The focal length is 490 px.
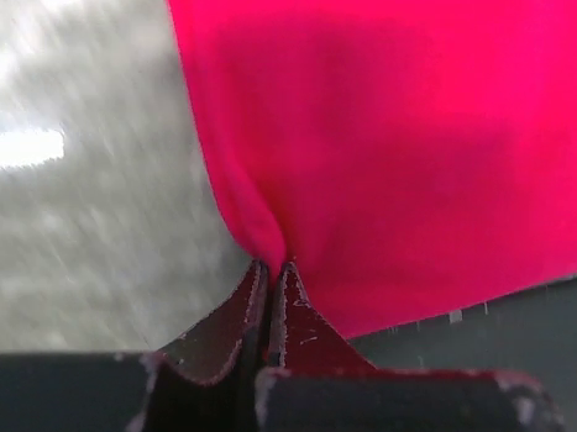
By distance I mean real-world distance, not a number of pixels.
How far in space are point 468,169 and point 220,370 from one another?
4.47 inches

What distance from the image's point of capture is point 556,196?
0.17m

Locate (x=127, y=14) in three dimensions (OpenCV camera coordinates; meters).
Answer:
(-0.039, -0.049, 0.117)

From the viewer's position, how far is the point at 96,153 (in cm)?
12.8

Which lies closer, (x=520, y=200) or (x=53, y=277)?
(x=53, y=277)

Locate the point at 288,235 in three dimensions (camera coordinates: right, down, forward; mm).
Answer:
(0, 6, 146)

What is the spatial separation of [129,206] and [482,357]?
147 millimetres

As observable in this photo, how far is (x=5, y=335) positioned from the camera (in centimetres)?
13.9

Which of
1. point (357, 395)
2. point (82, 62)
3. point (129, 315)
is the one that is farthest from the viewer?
point (129, 315)

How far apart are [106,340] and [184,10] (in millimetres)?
98

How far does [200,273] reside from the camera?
0.488ft

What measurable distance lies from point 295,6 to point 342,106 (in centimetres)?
2.9

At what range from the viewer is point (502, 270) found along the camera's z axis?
172 mm

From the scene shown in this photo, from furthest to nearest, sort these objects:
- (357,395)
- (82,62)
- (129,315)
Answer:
1. (129,315)
2. (82,62)
3. (357,395)

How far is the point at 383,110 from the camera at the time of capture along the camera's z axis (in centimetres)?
13.9

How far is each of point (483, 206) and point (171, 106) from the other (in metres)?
0.10

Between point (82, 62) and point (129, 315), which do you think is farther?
point (129, 315)

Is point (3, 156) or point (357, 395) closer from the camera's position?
point (357, 395)

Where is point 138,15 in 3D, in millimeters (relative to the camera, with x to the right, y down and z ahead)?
(-37, -49, 118)

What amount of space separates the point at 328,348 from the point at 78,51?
0.09 m

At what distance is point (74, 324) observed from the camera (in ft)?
0.47

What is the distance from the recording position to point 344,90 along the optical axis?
0.440 feet

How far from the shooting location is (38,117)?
0.396ft
